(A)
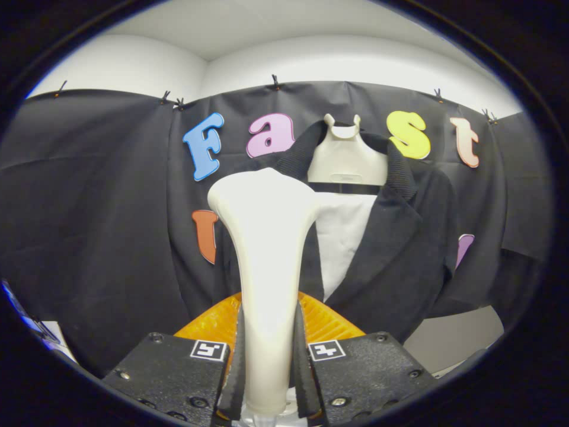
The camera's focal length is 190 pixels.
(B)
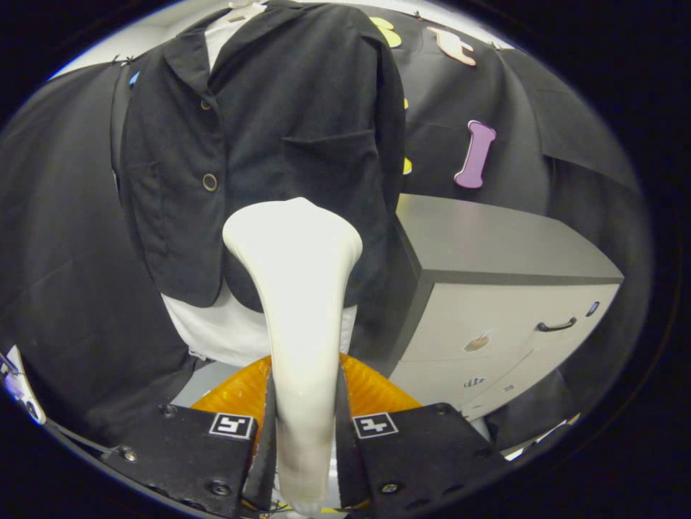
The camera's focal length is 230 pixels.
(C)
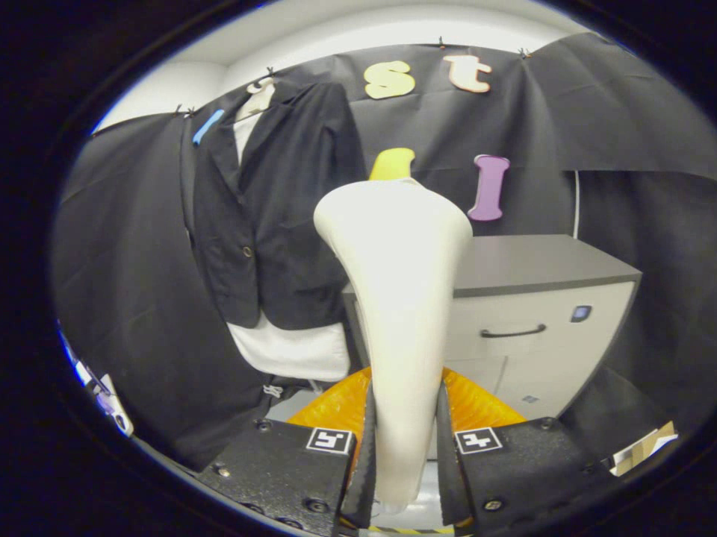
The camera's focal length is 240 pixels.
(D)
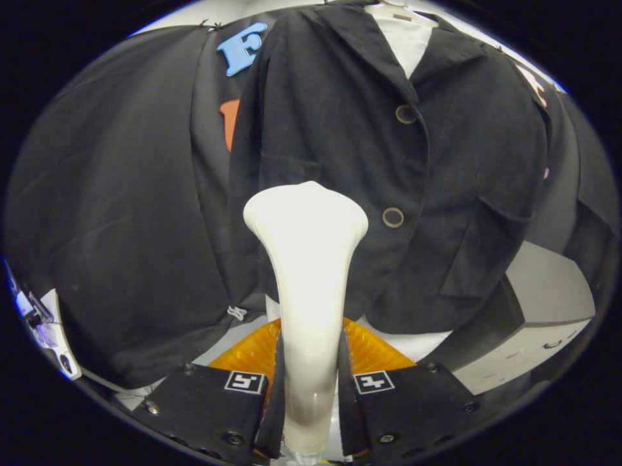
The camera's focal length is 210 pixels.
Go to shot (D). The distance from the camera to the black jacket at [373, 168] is 0.175m.
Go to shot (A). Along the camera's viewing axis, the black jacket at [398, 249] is 0.195m out.
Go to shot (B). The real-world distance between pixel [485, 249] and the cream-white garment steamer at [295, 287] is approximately 0.237m.
